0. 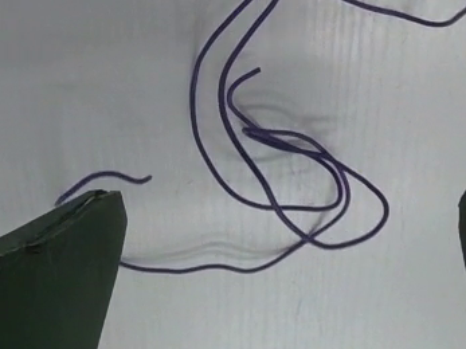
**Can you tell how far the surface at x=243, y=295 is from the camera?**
25.4 centimeters

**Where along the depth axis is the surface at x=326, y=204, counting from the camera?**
24.0 centimeters

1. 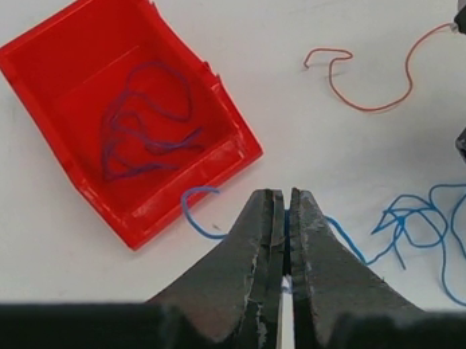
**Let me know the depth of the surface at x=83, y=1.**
46.1 centimeters

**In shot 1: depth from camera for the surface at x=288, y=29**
51.2 centimeters

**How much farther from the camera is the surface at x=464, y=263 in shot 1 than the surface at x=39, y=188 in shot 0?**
17.9 centimeters

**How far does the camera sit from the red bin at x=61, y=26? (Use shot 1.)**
46.2 centimeters

